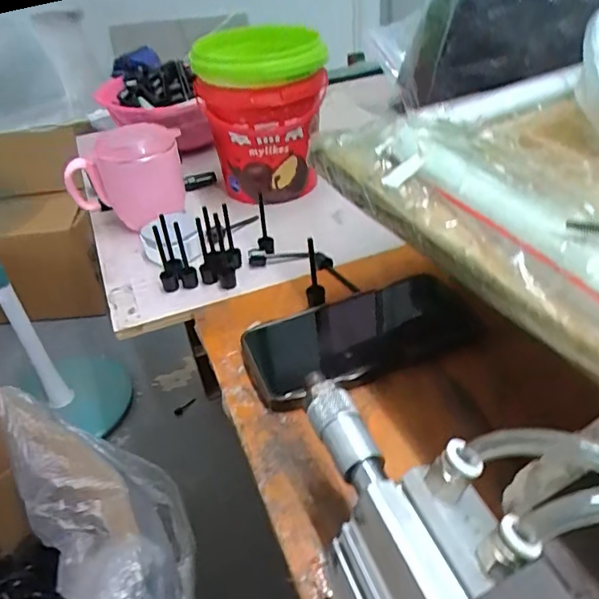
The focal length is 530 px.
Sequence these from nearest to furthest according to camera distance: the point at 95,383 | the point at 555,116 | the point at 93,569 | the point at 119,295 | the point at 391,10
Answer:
the point at 555,116
the point at 119,295
the point at 93,569
the point at 95,383
the point at 391,10

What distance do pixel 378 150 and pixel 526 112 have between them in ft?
0.389

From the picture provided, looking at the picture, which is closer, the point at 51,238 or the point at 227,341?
the point at 227,341

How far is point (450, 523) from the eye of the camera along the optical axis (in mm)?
187

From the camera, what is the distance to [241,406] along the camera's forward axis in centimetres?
35.7

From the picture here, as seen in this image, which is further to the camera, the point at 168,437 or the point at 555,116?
the point at 168,437

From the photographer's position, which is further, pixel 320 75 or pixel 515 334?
pixel 320 75

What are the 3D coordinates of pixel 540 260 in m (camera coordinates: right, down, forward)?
(0.100, -0.016, 0.221)

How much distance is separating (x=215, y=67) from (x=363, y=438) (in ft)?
1.360

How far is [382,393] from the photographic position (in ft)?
1.192

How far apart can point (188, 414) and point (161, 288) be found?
0.862 meters

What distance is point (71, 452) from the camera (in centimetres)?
67.5

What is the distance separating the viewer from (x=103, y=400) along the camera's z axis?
140.7cm

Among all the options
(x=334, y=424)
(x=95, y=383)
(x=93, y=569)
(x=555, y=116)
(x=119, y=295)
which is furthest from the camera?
(x=95, y=383)

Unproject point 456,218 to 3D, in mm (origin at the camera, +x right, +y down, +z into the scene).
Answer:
(78, -40, 263)

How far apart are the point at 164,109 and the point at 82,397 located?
3.331ft

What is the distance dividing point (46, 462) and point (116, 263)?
325mm

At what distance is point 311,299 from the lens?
419 millimetres

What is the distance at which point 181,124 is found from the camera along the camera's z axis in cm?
63.6

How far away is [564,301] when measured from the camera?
206 mm

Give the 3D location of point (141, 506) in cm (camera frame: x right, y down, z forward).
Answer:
(-19.0, 24.8, 63.9)

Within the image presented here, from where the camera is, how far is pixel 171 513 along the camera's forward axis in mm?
780

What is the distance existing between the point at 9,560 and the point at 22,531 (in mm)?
61
